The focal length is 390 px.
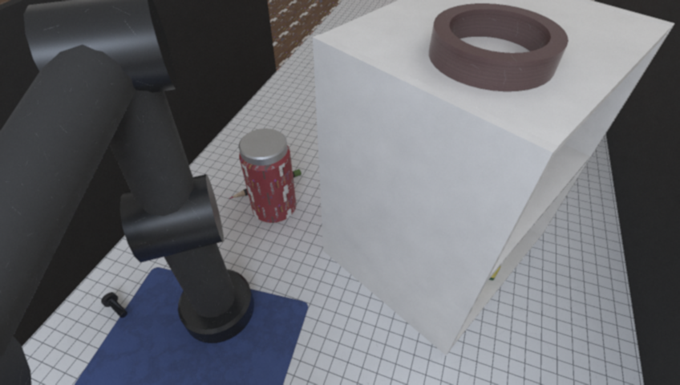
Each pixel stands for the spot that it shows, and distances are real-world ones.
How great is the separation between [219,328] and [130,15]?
34.8 cm

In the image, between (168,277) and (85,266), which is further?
(85,266)

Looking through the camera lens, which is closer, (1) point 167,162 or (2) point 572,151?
(1) point 167,162

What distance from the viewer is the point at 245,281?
511 millimetres

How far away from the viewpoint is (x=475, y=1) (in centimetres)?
40.3

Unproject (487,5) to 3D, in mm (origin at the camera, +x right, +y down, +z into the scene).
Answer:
(127, -161, 336)

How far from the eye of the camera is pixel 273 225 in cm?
61.9

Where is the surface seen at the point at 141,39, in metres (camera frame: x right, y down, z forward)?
(-0.132, -0.102, 0.262)

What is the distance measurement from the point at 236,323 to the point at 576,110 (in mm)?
416

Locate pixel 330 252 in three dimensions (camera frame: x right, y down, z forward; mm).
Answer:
(-13, 87, 568)

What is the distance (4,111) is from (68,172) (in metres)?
0.69

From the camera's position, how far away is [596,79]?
30.0 cm

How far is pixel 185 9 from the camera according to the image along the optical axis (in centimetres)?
109.9

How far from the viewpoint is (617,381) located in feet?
1.51

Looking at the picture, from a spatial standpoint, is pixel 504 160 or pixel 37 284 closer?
pixel 37 284

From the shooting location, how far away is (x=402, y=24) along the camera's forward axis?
36.5cm

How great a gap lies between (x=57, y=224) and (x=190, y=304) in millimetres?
290

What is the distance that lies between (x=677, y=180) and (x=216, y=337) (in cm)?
61.0

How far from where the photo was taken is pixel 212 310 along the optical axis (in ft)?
1.52

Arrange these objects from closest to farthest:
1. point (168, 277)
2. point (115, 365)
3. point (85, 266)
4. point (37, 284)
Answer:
point (37, 284), point (115, 365), point (168, 277), point (85, 266)

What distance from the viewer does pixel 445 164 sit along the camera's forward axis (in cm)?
31.2

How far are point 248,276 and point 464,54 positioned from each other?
414 mm

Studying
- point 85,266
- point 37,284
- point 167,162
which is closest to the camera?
point 37,284
